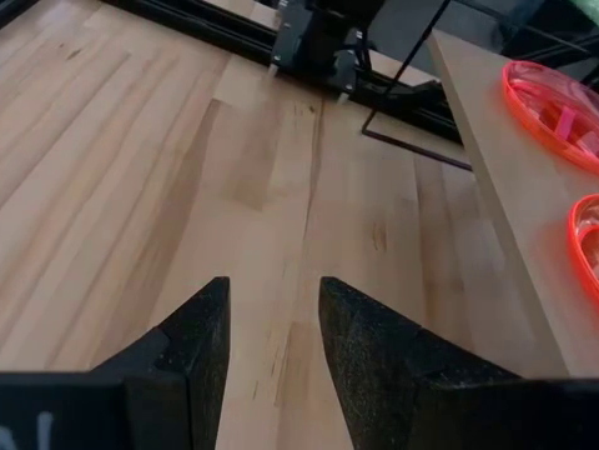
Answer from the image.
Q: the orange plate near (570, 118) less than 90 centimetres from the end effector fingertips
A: Yes
